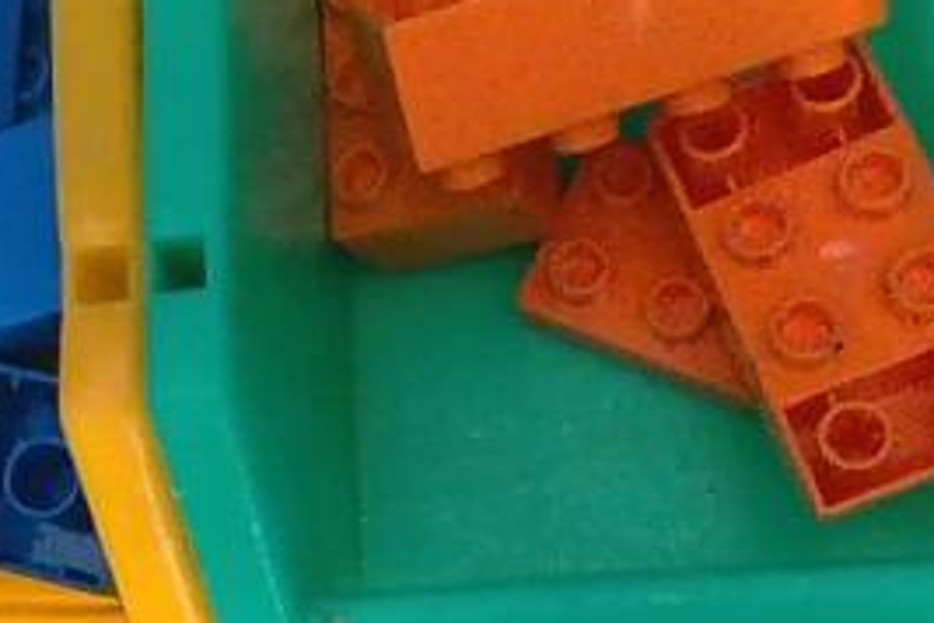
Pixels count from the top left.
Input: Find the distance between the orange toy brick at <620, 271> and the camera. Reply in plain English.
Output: About 212 millimeters.
